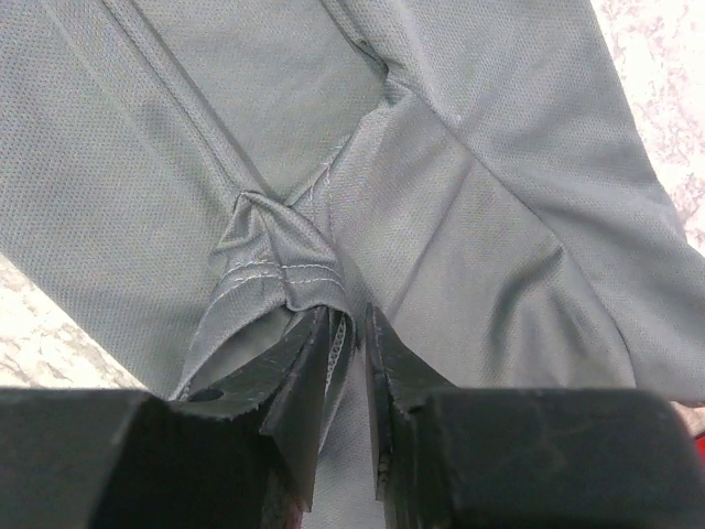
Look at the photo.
[INFO] the grey cloth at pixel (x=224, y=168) sideways distance from gripper (cm): left: 4.6
[INFO] the grey cloth forward separation from the jaw tips along the gripper's axis (cm): 4.7
